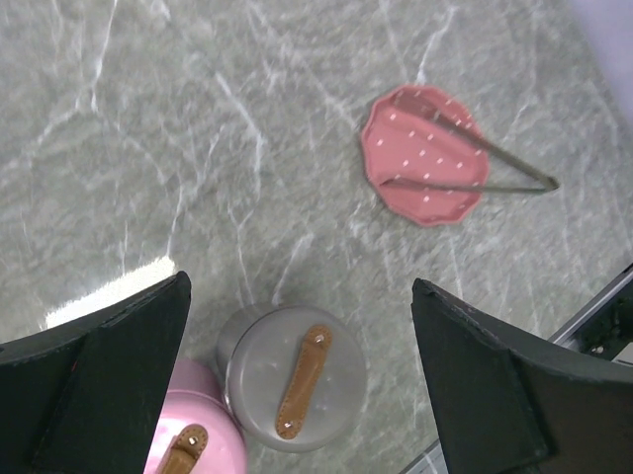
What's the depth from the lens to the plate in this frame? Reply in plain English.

Roughly 53.2 cm from the viewpoint.

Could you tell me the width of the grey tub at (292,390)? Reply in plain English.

About 10.9 cm, judging by the image.

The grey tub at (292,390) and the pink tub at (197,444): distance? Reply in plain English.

About 7.1 cm.

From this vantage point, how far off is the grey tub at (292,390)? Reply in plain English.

I'd say 27.5 cm.

